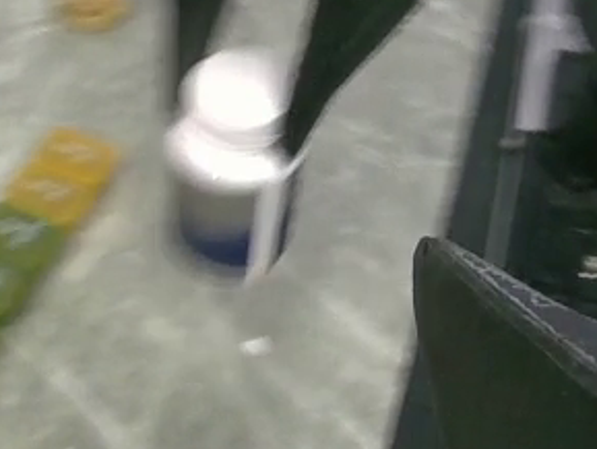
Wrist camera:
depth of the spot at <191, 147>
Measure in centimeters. The depth is 29.2 cm.
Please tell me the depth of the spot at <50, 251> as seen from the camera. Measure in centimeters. Depth: 40.0 cm.
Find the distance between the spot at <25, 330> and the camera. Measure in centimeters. Its depth is about 39.0 cm.
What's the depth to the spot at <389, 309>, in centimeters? Around 43.3 cm.
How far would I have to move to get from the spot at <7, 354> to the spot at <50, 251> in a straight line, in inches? About 2.1 in apart.
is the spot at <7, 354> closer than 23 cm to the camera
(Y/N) N
